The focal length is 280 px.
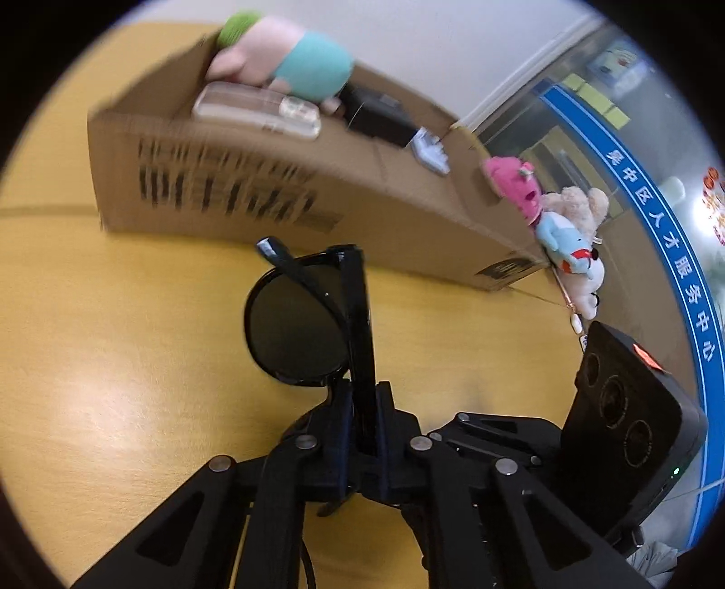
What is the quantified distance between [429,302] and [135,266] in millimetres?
251

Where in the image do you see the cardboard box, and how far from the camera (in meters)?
(254,194), 0.140 meters

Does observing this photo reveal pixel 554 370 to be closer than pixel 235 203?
No

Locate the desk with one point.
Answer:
[113,363]

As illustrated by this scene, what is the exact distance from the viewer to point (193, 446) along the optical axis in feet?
0.384

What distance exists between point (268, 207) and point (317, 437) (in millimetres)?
133

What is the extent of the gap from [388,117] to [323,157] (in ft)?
0.445

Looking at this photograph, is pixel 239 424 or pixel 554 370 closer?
pixel 239 424

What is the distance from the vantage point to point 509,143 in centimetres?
82.8

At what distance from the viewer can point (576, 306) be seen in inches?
22.68

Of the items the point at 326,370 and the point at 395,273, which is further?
the point at 395,273

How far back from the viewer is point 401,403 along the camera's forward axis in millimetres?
202

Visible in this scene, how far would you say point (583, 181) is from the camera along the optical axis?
1.999 ft

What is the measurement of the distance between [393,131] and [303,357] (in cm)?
36.1

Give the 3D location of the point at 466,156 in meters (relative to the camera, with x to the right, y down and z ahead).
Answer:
(0.178, -0.270, 0.408)

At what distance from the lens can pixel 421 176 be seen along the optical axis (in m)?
0.371

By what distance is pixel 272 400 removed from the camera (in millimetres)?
153

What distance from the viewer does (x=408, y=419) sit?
0.285ft

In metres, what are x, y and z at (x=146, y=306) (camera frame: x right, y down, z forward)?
(-0.131, -0.003, 0.130)
